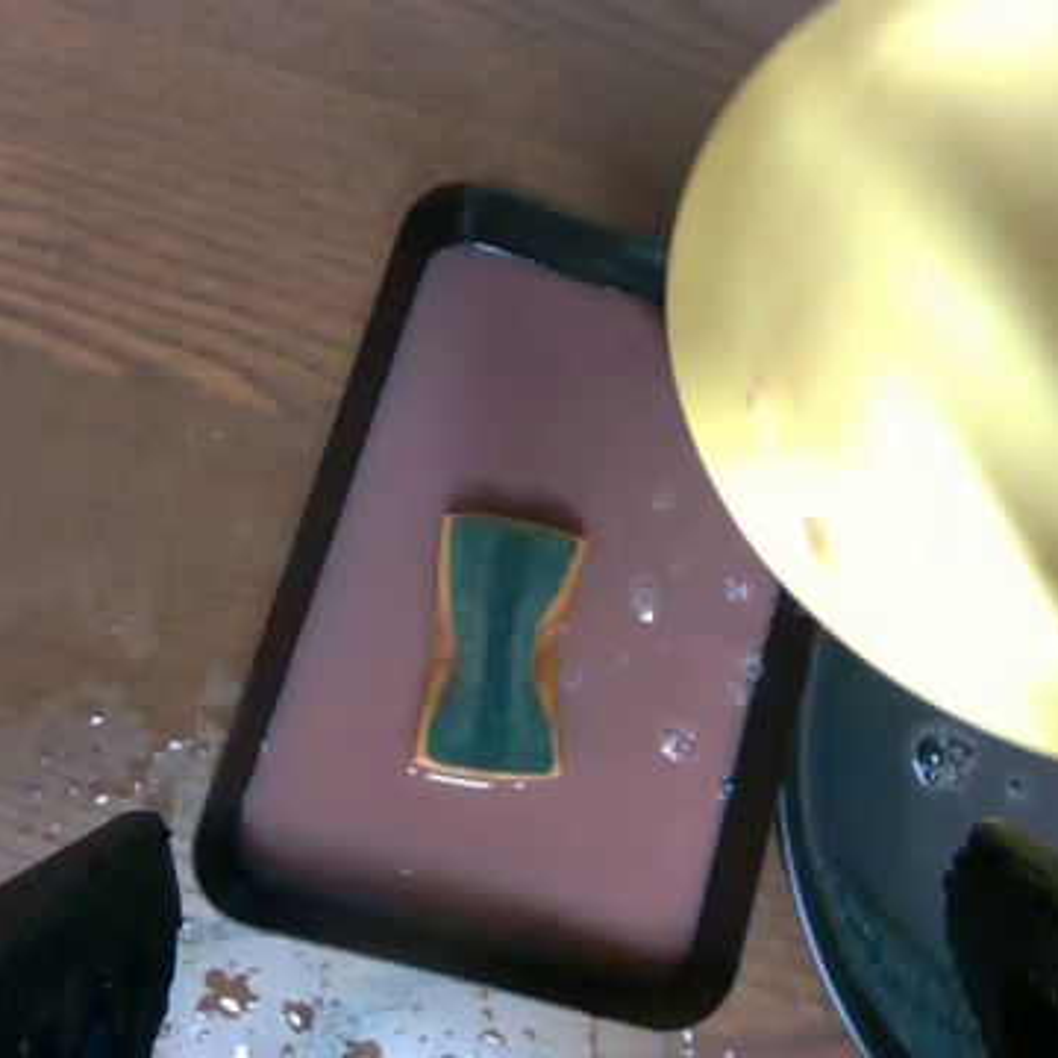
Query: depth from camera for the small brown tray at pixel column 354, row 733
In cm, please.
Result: 35.0 cm
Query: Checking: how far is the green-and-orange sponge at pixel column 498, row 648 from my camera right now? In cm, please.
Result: 34.4 cm
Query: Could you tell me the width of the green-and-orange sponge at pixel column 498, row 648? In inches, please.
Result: 1.7 in
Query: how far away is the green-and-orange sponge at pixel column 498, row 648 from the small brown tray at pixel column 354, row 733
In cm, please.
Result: 6.2 cm
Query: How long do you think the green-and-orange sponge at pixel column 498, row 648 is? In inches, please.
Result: 3.7 in
